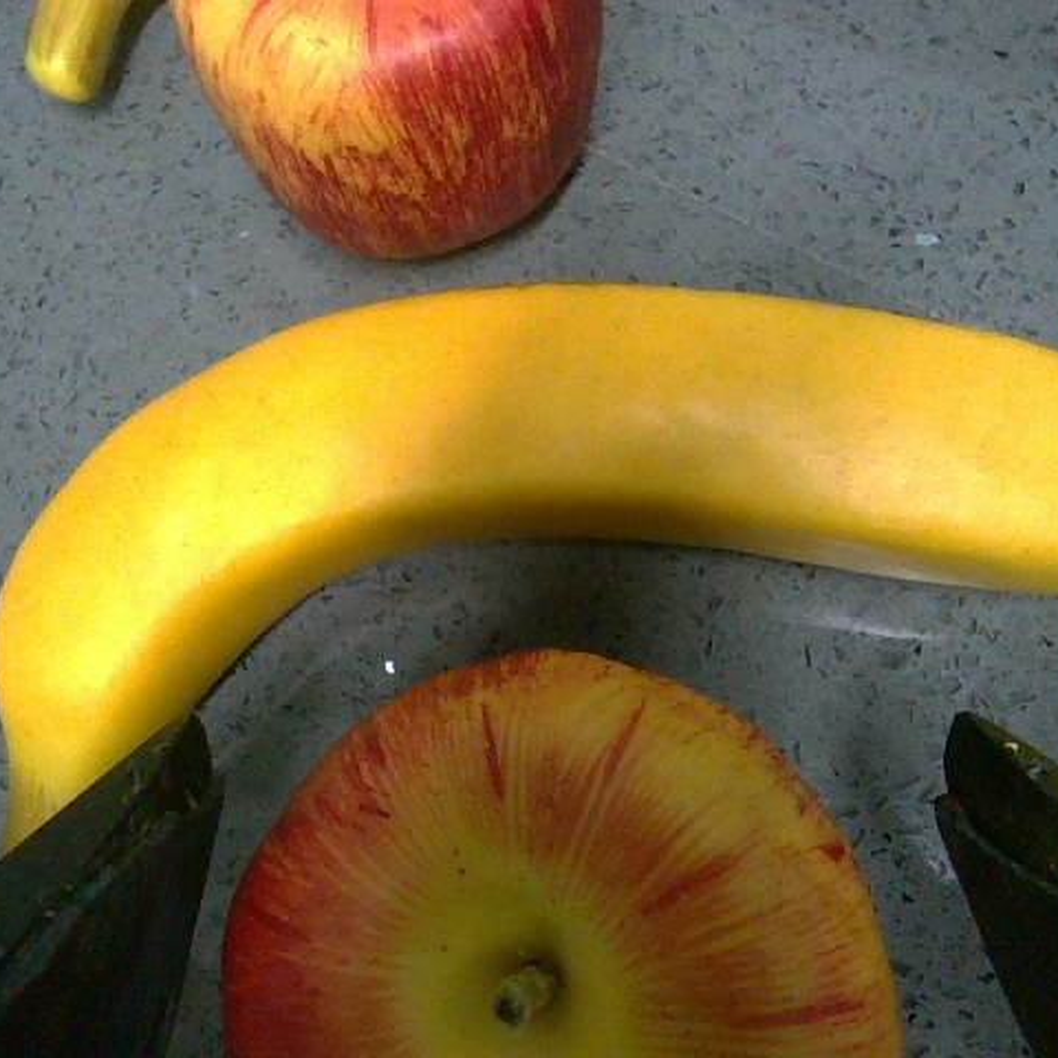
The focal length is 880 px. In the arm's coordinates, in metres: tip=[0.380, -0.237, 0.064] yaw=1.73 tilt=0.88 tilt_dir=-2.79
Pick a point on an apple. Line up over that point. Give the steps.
Apple: at (549, 880)
Spot straight below the gripper: (560, 727)
Offset right in the image ≈ 0.002 m
Offset up in the image ≈ -0.015 m
Image right, in the arm's axes = (cos(yaw), sin(yaw)) = (cos(1.73), sin(1.73)) = (-0.159, 0.987)
Image up, in the arm's axes = (-sin(yaw), cos(yaw)) = (-0.987, -0.159)
Move = offset right × image right + offset up × image up = 0.002 × (-0.159, 0.987) + (-0.015) × (-0.987, -0.159) = (0.014, 0.004) m
Target = tip + move = (0.380, -0.237) + (0.014, 0.004) = (0.394, -0.233) m
Distance to move = √(0.014² + 0.004²) = 0.015 m
Lined up before moving (within 0.02 m)? 0.015 < 0.02, so yes
